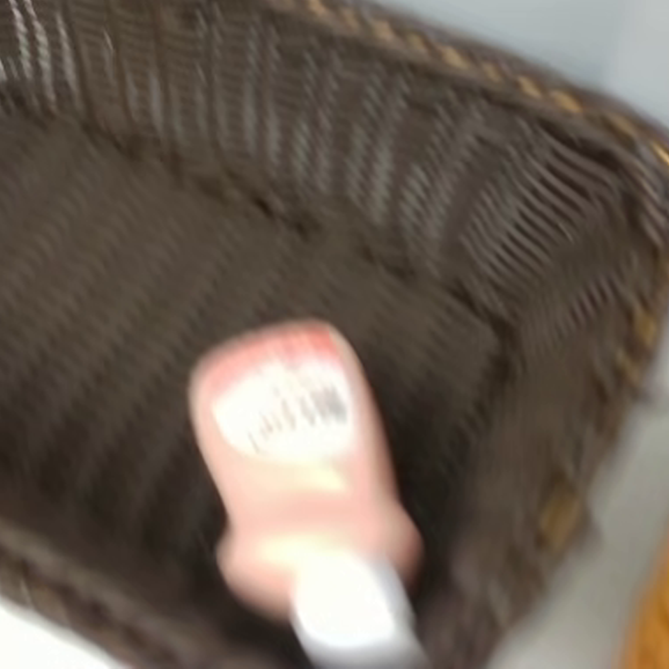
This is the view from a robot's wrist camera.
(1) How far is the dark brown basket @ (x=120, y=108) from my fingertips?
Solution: 0.318 m.
